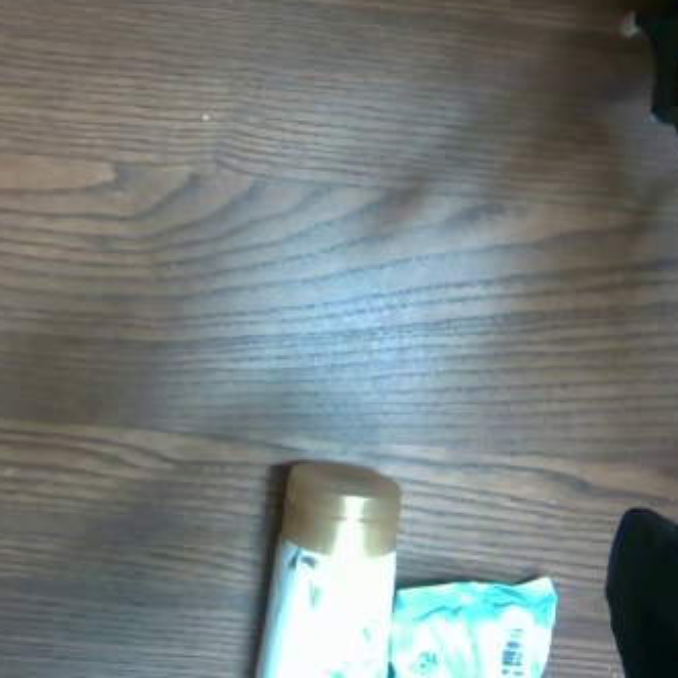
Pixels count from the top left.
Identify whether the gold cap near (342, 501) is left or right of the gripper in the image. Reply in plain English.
To grasp the gold cap near (342, 501), the jaws have to slide right.
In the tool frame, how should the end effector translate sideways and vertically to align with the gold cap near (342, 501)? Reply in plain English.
The in-plane displacement from the gripper axis to the gold cap near (342, 501) amounts to 0.036 m right and 0.109 m down.
